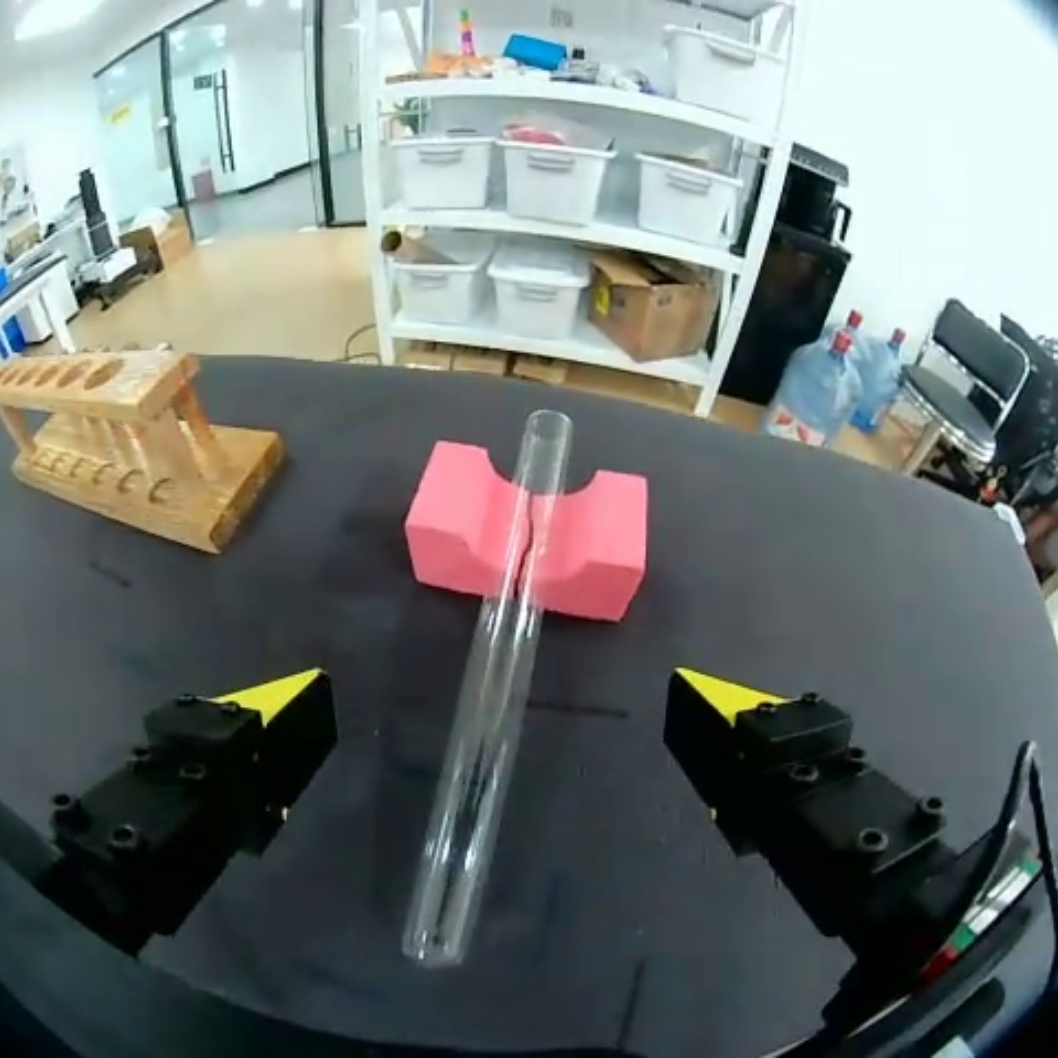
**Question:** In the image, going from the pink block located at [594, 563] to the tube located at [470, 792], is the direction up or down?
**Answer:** down

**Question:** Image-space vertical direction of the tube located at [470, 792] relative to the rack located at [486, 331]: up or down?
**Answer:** down

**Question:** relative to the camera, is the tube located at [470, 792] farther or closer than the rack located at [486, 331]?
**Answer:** closer

